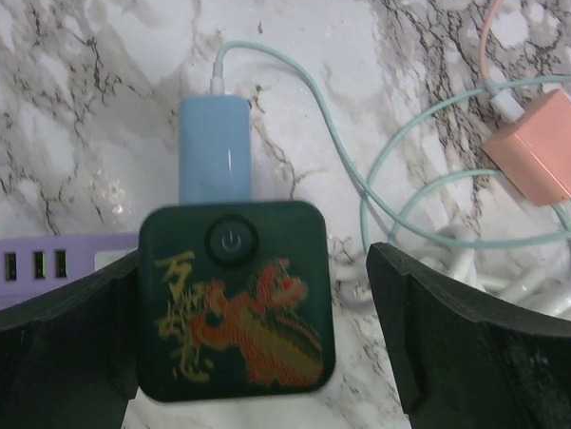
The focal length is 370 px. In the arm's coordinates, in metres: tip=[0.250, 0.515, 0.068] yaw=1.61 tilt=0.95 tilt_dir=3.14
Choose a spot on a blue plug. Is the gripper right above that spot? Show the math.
Blue plug: at (215, 149)
Spot straight below the gripper: (266, 252)
Error right in the image ≈ -0.019 m
Error up in the image ≈ 0.038 m
Image right, in the arm's axes = (cos(yaw), sin(yaw)) = (cos(1.61), sin(1.61)) = (-0.039, 0.999)
Image up, in the arm's axes = (-sin(yaw), cos(yaw)) = (-0.999, -0.039)
Move = error right × image right + error up × image up = -0.019 × (-0.039, 0.999) + 0.038 × (-0.999, -0.039) = (-0.037, -0.020) m
Goal = tip + move = (0.250, 0.515) + (-0.037, -0.020) = (0.213, 0.495) m
Length of the move = √((-0.037)² + (-0.020)²) = 0.042 m
Lined up (within 0.02 m)? 0.042 ≥ 0.02, so no
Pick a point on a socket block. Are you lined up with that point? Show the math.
Socket block: at (42, 284)
Spot straight below the gripper: (266, 252)
Error right in the image ≈ -0.099 m
Error up in the image ≈ -0.014 m
Image right, in the arm's axes = (cos(yaw), sin(yaw)) = (cos(1.61), sin(1.61)) = (-0.039, 0.999)
Image up, in the arm's axes = (-sin(yaw), cos(yaw)) = (-0.999, -0.039)
Move = error right × image right + error up × image up = -0.099 × (-0.039, 0.999) + (-0.014) × (-0.999, -0.039) = (0.018, -0.098) m
Goal = tip + move = (0.250, 0.515) + (0.018, -0.098) = (0.268, 0.417) m
Length of the move = √(0.018² + (-0.098)²) = 0.100 m
Lined up (within 0.02 m)? 0.100 ≥ 0.02, so no
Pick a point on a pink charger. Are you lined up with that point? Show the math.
Pink charger: at (539, 149)
Spot straight below the gripper: (266, 252)
Error right in the image ≈ 0.131 m
Error up in the image ≈ 0.045 m
Image right, in the arm's axes = (cos(yaw), sin(yaw)) = (cos(1.61), sin(1.61)) = (-0.039, 0.999)
Image up, in the arm's axes = (-sin(yaw), cos(yaw)) = (-0.999, -0.039)
Move = error right × image right + error up × image up = 0.131 × (-0.039, 0.999) + 0.045 × (-0.999, -0.039) = (-0.050, 0.129) m
Goal = tip + move = (0.250, 0.515) + (-0.050, 0.129) = (0.200, 0.644) m
Length of the move = √((-0.050)² + 0.129²) = 0.138 m
Lined up (within 0.02 m)? 0.138 ≥ 0.02, so no
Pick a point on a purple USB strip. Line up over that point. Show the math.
Purple USB strip: at (32, 267)
Spot straight below the gripper: (266, 252)
Error right in the image ≈ -0.102 m
Error up in the image ≈ -0.007 m
Image right, in the arm's axes = (cos(yaw), sin(yaw)) = (cos(1.61), sin(1.61)) = (-0.039, 0.999)
Image up, in the arm's axes = (-sin(yaw), cos(yaw)) = (-0.999, -0.039)
Move = error right × image right + error up × image up = -0.102 × (-0.039, 0.999) + (-0.007) × (-0.999, -0.039) = (0.011, -0.102) m
Goal = tip + move = (0.250, 0.515) + (0.011, -0.102) = (0.261, 0.413) m
Length of the move = √(0.011² + (-0.102)²) = 0.103 m
Lined up before the move (within 0.02 m)? 0.103 ≥ 0.02, so no
